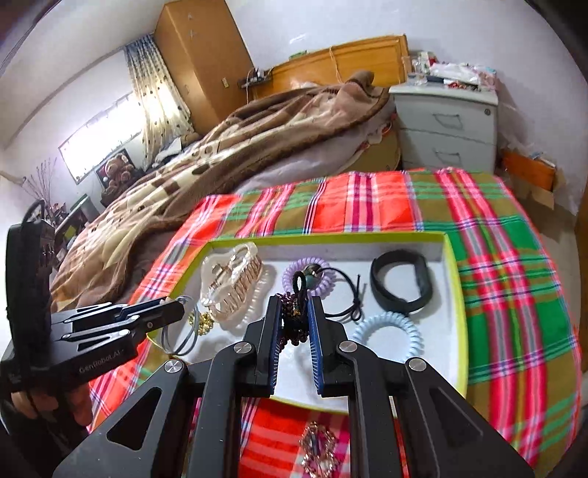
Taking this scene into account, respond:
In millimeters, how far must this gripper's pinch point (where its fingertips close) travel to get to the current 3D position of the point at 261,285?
116

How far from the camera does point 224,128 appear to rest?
46.86 inches

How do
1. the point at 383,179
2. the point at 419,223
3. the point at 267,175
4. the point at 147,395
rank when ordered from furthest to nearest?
the point at 267,175, the point at 383,179, the point at 419,223, the point at 147,395

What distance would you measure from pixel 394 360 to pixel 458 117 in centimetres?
77.5

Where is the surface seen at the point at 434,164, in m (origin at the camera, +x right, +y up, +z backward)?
(0.533, 0.310, -0.685)

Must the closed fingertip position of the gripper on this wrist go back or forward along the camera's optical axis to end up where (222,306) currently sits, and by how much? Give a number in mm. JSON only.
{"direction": "forward", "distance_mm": 72}

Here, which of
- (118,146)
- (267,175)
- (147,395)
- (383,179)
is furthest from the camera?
(118,146)

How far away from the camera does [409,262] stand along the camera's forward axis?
0.198 m

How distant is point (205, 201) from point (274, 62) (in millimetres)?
1749

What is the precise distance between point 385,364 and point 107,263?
833 millimetres

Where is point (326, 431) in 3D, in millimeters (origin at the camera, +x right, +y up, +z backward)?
(24, -130, -119)

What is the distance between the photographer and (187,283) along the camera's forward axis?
0.829 ft

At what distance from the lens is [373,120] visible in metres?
0.670

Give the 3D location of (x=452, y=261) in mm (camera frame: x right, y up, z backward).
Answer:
(129, -12, -149)

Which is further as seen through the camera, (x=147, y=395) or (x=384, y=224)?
(x=384, y=224)

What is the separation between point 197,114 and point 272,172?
2.005 metres

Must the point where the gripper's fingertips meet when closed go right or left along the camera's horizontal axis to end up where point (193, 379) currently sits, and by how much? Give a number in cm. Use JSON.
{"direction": "left", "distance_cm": 3.3}

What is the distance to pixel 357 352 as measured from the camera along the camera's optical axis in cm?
7.0

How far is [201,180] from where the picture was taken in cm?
54.2

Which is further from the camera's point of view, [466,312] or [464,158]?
[464,158]

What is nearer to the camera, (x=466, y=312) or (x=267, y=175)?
(x=466, y=312)

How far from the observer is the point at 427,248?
0.183 metres

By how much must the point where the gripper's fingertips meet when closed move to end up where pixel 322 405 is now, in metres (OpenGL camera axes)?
(0.021, -0.078, -0.004)

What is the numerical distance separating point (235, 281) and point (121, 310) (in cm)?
11.6

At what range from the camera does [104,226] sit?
3.120 feet

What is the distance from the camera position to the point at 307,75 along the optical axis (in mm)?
1219

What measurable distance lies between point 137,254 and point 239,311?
0.403 metres
